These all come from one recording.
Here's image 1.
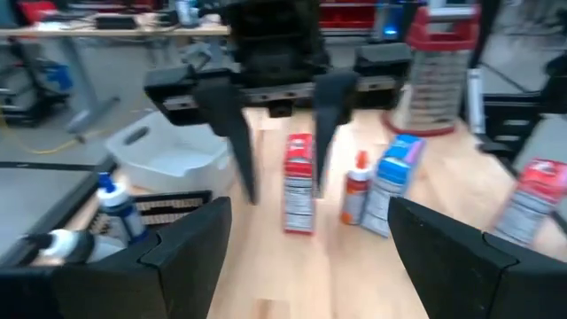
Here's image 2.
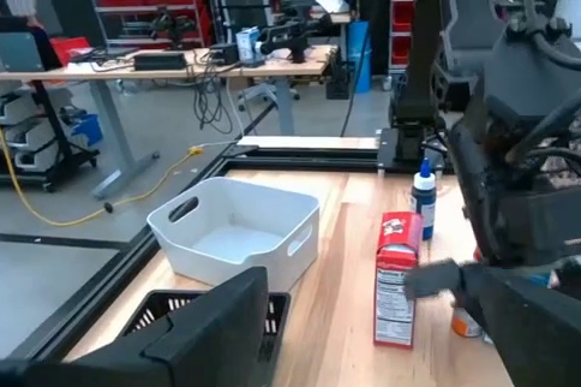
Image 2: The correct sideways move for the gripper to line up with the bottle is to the right.
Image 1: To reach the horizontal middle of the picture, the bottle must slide right.
